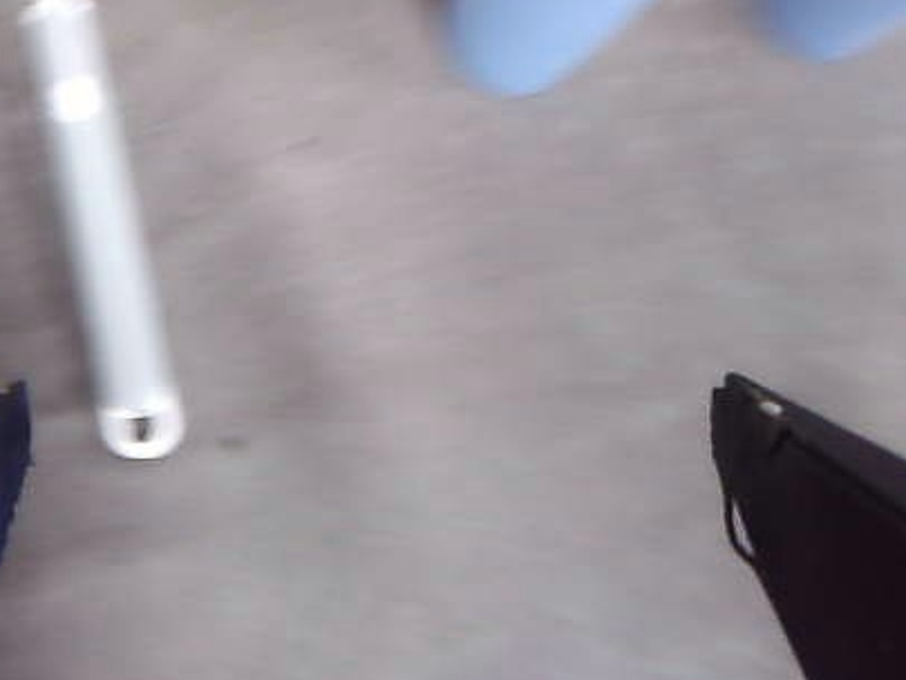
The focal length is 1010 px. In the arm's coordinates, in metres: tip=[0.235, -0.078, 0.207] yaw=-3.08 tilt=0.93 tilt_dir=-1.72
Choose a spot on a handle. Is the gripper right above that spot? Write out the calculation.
Handle: at (137, 399)
Going straight down, the gripper lands at: (191, 644)
Error right in the image: about -0.025 m
Error up in the image: about 0.071 m
Image right, in the arm's axes = (cos(yaw), sin(yaw)) = (cos(-3.08), sin(-3.08)) = (-0.998, -0.062)
Image up, in the arm's axes = (-sin(yaw), cos(yaw)) = (0.062, -0.998)
Move = error right * image right + error up * image up = -0.025 * (-0.998, -0.062) + 0.071 * (0.062, -0.998) = (0.029, -0.069) m
Target = tip + move = (0.235, -0.078) + (0.029, -0.069) = (0.264, -0.147) m
Distance to move = sqrt(0.029^2 + (-0.069)^2) = 0.075 m
Lined up (within 0.02 m)? 0.075 >= 0.02, so no
